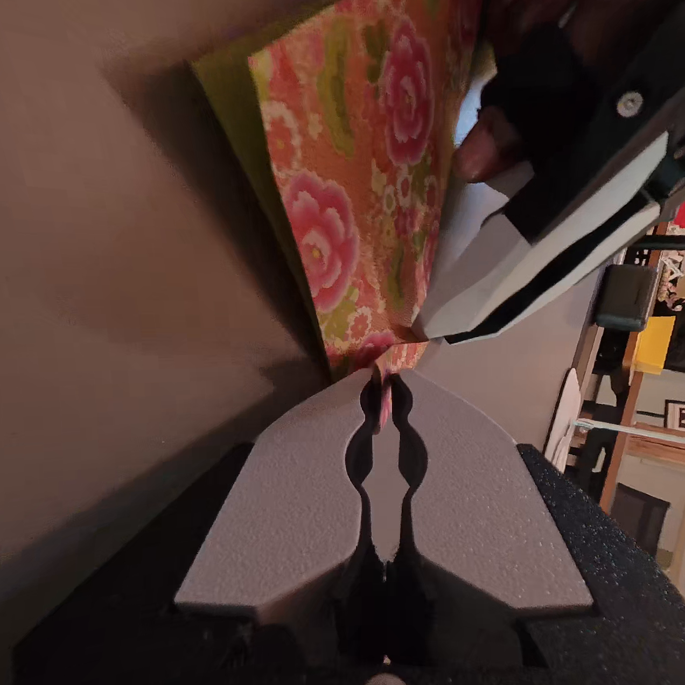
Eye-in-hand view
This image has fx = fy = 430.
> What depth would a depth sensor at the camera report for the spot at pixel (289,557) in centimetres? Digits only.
7
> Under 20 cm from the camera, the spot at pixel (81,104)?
yes
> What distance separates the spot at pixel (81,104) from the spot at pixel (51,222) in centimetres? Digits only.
2
